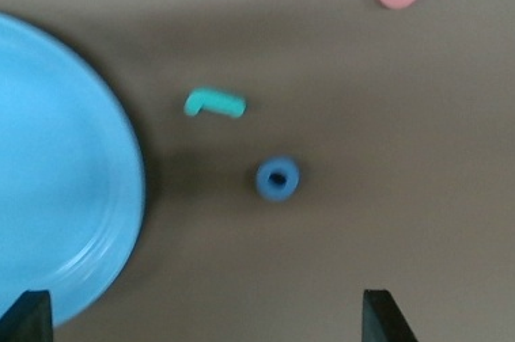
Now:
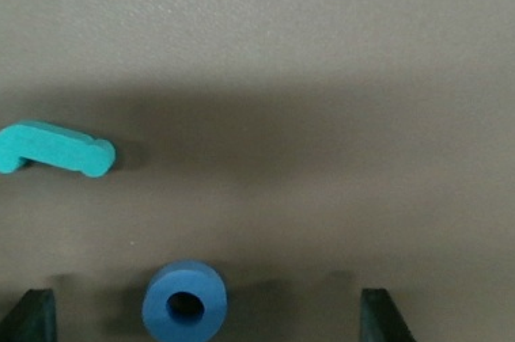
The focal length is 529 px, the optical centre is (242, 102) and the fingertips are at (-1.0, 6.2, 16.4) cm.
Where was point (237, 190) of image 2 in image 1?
[306, 122]
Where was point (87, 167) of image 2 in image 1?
[232, 112]
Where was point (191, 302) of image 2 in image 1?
[280, 178]
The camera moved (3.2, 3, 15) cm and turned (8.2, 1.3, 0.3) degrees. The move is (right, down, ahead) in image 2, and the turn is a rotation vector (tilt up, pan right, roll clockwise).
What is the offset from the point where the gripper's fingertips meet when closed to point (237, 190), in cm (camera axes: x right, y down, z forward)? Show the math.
Match in image 1: (306, 122)
Lens distortion: small
With the camera's turn undone = (306, 122) rotated by (-8.2, -1.3, -0.3) degrees = (295, 198)
Shift in x = 295 - 237 = 58 px
Pixels from centre = 295 - 242 = 53 px
Depth = (focal length × move right - pixels from centre × move ahead) / shift = (529 × 3.2 - 53 × 15) / 58 = (1692.8 - 795) / 58 = 897.8 / 58 = 15.5 cm
Right of the camera = (x - centre x) × depth / focal length = (237 - 242) × 15.5 / 529 = -0.1 cm
Down from the camera = (y - centre y) × depth / focal length = (190 - 102) × 15.5 / 529 = 2.6 cm
From the fingertips = (right, down, depth) - fingertips = (-0.1, 2.6, 15.5) - (-1.0, 6.2, 16.4) = (0.9, -3.6, -0.9) cm
Would closing now pinch that exact spot? no
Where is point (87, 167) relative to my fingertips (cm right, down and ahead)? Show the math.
Match in image 1: (232, 112)
Lens distortion: small
With the camera's turn undone = (232, 112) rotated by (-8.2, -1.3, -0.3) degrees = (220, 189)
Shift in x = 220 - 87 = 133 px
Pixels from centre = 220 - 242 = -22 px
Depth = (focal length × move right - pixels from centre × move ahead) / shift = (529 × 3.2 - (-22) × 15) / 133 = (1692.8 - (-330)) / 133 = 2022.8 / 133 = 15.2 cm
Right of the camera = (x - centre x) × depth / focal length = (87 - 242) × 15.2 / 529 = -4.5 cm
Down from the camera = (y - centre y) × depth / focal length = (167 - 102) × 15.2 / 529 = 1.9 cm
From the fingertips = (right, down, depth) - fingertips = (-4.5, 1.9, 15.2) - (-1.0, 6.2, 16.4) = (-3.5, -4.3, -1.2) cm
Would closing now pinch that exact spot? no
